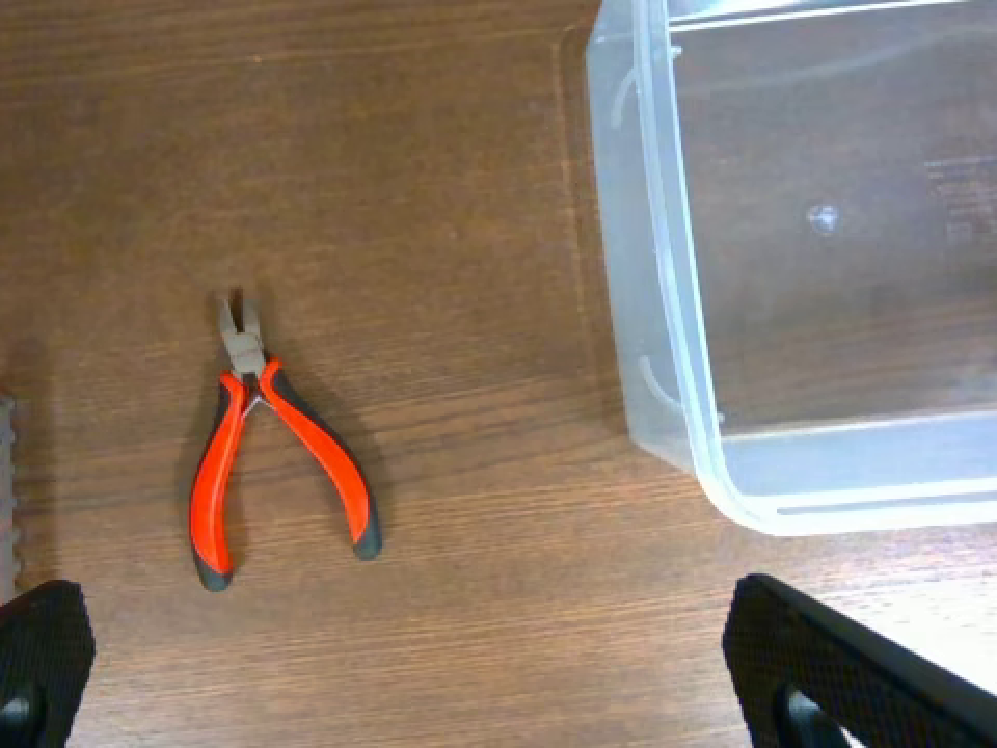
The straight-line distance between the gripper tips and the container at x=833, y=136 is 267 mm.
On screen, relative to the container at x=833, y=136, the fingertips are lower.
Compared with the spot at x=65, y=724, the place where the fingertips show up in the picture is higher.
